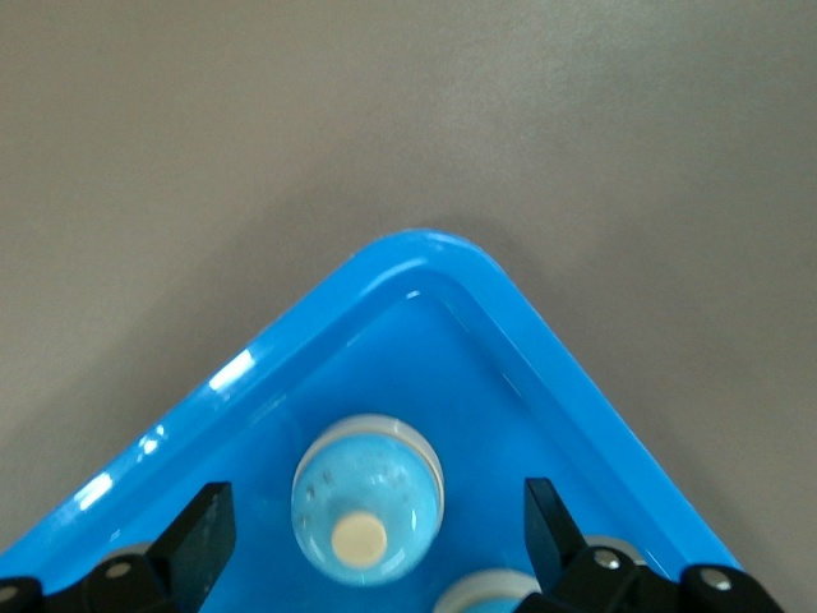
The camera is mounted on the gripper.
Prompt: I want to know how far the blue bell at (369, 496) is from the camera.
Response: 177 millimeters

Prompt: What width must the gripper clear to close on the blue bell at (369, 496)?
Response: 58 millimeters

